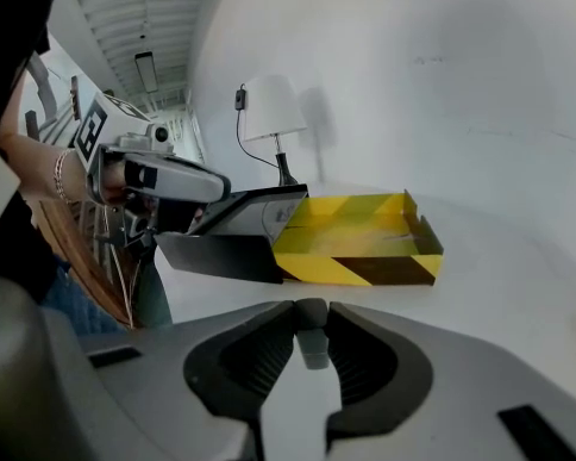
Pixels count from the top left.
Give the depth of the white tabletop @ <471, 297> relative to the camera. (in cm)
Roughly 13.5 centimetres
Camera-to-box @ <355, 234> range, in cm?
Roughly 30.0 centimetres
Are the camera and the small grey tube @ <310, 334> less than 20 centimetres apart? Yes or no?
Yes
What's the length of the vector from the point at <390, 179> to the small grey tube @ <310, 334>, in cm?
Roughly 46.1 centimetres
Okay, how far behind the point at <429, 241> does the black lid @ <220, 254> sit, in cm?
Roughly 7.6 centimetres
The white tabletop @ <471, 297> is how far from the box @ <355, 234>, in cm?
Roughly 20.0 centimetres
